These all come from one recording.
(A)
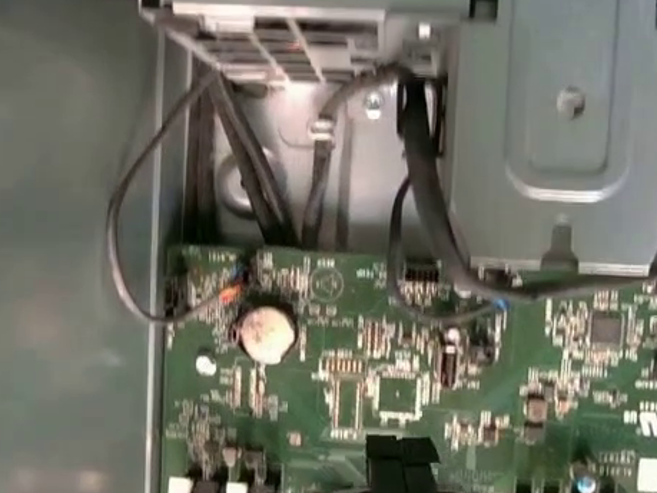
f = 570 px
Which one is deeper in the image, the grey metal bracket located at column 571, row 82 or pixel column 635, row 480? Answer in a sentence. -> That's pixel column 635, row 480.
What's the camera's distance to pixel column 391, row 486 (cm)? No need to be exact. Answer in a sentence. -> The depth is 12 cm.
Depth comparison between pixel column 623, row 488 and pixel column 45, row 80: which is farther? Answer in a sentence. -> The farther one is pixel column 623, row 488.
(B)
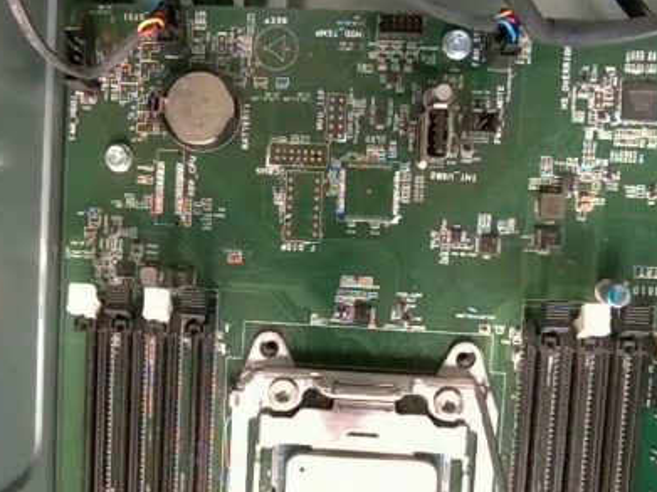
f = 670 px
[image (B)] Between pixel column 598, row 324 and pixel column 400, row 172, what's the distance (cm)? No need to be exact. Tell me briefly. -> approx 7 cm
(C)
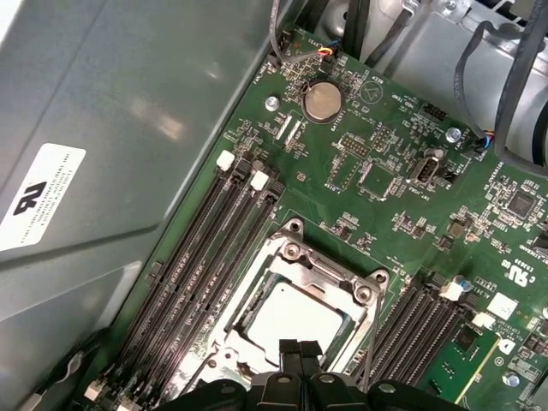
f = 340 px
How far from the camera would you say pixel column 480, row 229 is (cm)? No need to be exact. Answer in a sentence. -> The camera is 19 cm from pixel column 480, row 229.
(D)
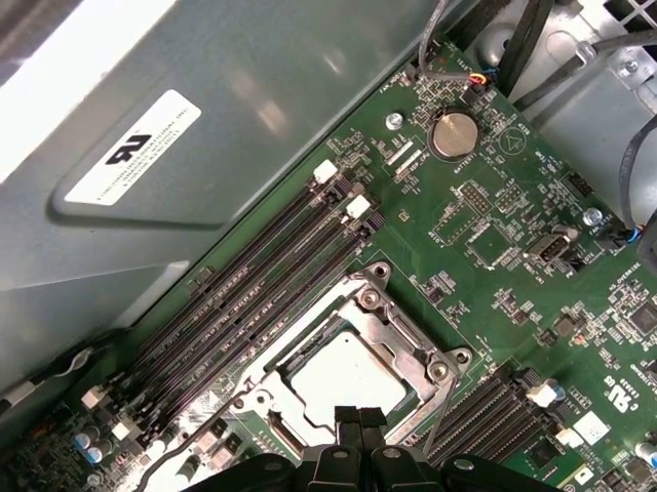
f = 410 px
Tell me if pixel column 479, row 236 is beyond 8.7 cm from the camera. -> Yep
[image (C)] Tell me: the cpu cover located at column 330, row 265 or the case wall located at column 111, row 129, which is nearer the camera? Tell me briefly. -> the case wall
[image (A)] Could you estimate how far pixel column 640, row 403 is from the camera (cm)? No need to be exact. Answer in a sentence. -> It's about 20 cm away.
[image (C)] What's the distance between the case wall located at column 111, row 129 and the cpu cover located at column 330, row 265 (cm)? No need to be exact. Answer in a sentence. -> The distance is about 13 cm.
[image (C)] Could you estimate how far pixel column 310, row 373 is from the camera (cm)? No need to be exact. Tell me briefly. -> 12 cm or so.
